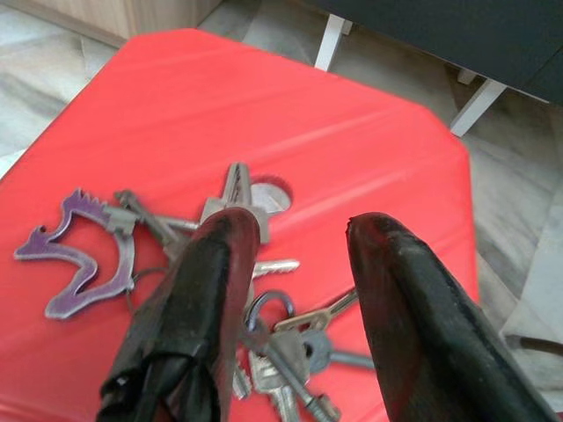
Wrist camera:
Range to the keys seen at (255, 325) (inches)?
5.9
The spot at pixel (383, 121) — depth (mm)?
243
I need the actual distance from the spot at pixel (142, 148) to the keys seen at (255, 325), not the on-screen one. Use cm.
11.5
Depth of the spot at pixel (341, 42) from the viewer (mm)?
1036
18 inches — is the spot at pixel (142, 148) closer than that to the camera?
Yes.
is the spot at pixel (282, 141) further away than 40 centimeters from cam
No.
